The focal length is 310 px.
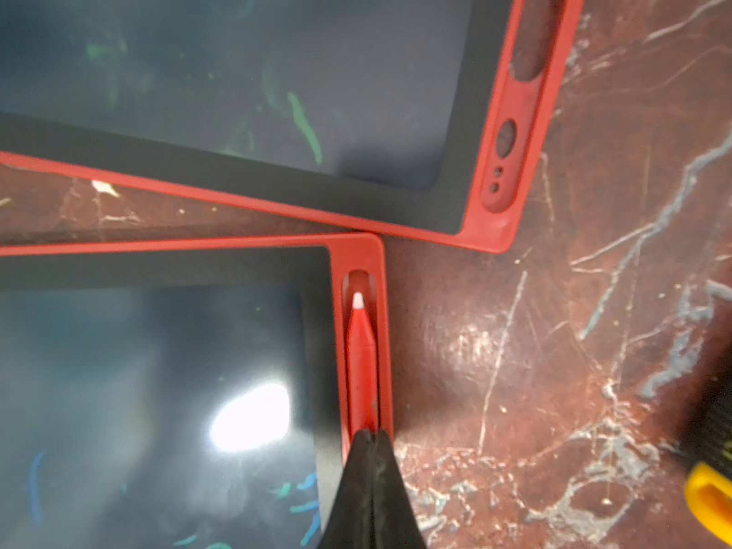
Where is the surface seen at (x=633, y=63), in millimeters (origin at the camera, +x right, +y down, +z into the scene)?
(69, -51, 78)

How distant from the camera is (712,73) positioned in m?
0.079

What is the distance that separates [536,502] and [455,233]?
0.321ft

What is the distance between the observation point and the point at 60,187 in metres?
0.086

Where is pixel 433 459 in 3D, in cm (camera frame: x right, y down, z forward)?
(2.3, 5.9, 10.7)

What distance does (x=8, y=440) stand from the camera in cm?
10.1

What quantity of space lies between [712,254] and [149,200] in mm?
164

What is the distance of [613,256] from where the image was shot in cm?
9.0

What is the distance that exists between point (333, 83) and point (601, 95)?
0.071 m

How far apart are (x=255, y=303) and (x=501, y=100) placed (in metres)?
0.084

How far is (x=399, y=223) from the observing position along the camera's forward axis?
8.4 centimetres

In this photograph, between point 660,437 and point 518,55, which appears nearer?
point 518,55

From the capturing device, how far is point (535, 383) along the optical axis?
0.328 ft

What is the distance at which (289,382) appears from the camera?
9.6 centimetres

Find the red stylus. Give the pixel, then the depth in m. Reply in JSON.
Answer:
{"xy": [362, 360], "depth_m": 0.091}

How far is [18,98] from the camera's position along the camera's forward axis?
7.7cm

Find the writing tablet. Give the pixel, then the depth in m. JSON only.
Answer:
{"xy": [127, 380], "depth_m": 0.096}
